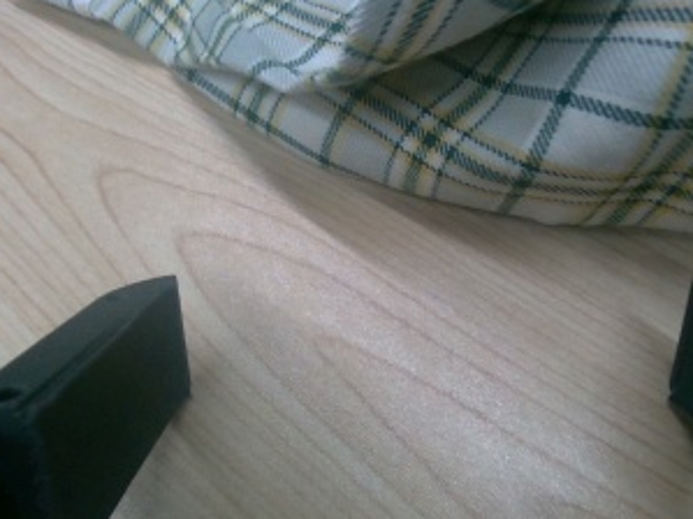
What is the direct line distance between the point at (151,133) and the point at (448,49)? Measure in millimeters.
around 76 millimeters

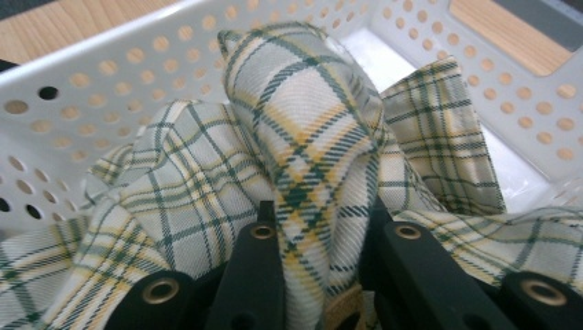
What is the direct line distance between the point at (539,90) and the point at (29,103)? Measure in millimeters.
around 287 millimeters

